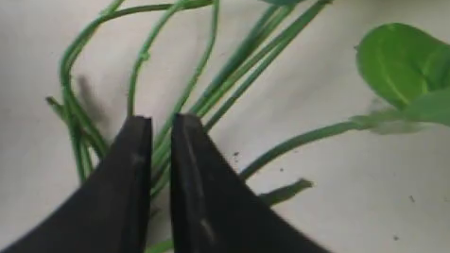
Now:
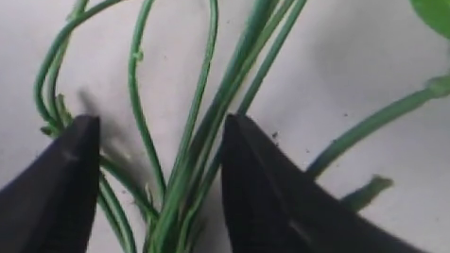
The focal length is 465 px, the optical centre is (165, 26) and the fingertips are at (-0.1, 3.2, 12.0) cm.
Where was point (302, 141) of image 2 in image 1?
[255, 151]
